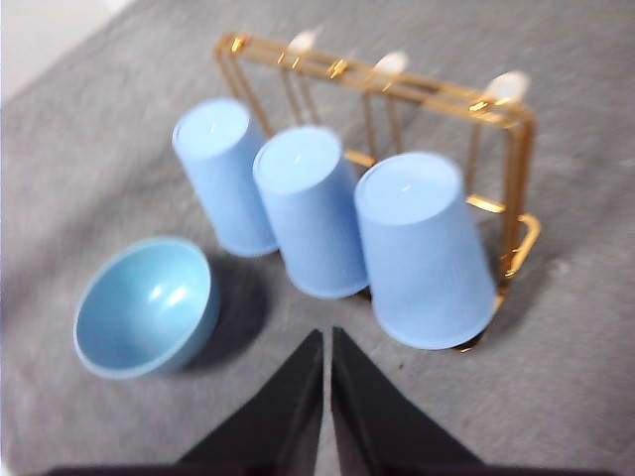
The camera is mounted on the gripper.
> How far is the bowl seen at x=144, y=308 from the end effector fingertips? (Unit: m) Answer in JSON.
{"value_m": 0.328}
